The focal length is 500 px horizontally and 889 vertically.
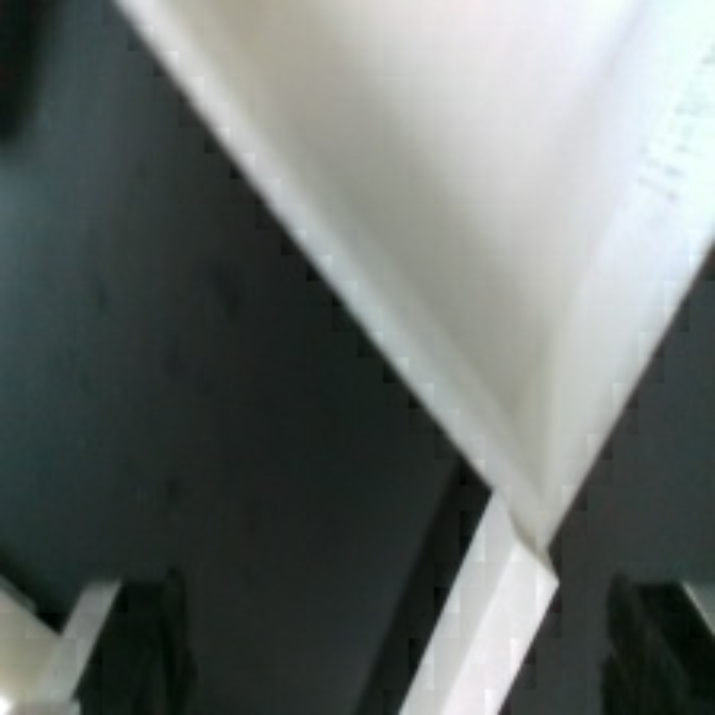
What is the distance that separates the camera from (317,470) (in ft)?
0.743

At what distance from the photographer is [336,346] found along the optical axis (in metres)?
0.217

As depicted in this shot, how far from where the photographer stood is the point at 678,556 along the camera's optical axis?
23.2cm

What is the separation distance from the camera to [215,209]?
207mm

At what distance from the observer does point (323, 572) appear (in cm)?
23.5

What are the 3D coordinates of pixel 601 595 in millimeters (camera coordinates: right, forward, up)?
(111, 235, -64)

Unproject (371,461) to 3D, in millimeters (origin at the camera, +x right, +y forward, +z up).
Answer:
(4, 226, -28)

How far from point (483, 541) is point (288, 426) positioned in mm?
91

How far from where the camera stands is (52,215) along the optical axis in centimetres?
20.7

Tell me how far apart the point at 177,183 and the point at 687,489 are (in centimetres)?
23.4

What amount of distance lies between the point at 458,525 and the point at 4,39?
0.715 ft

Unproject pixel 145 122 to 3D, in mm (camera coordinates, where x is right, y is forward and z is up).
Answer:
(-86, 201, 51)

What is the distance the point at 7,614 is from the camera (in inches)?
9.00

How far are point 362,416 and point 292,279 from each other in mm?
46

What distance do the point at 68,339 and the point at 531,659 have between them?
0.736 feet

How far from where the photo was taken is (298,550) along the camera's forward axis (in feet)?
0.765

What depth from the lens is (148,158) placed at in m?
0.203

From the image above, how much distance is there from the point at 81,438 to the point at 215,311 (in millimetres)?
70
